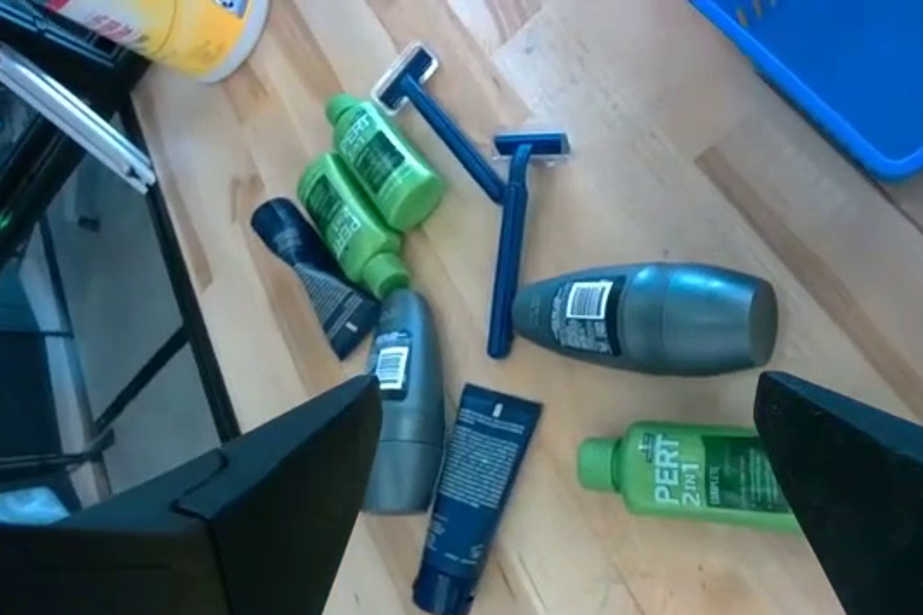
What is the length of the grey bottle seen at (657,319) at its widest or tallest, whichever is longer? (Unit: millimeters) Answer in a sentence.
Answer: End to end, the grey bottle seen at (657,319) spans about 114 mm.
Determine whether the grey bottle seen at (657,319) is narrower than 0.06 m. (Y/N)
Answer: Y.
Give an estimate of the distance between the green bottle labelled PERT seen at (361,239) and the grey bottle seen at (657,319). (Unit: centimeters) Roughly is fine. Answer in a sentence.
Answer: The direct distance between the green bottle labelled PERT seen at (361,239) and the grey bottle seen at (657,319) works out to 18 cm.
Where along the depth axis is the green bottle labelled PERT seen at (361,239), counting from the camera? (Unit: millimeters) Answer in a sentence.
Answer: The camera sees the green bottle labelled PERT seen at (361,239) at a depth of 309 mm.
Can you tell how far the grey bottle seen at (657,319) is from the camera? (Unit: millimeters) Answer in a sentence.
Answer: In camera coordinates, the grey bottle seen at (657,319) has a depth of 209 mm.
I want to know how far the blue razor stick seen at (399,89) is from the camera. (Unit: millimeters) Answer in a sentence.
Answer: From the lens, the blue razor stick seen at (399,89) is about 335 mm away.
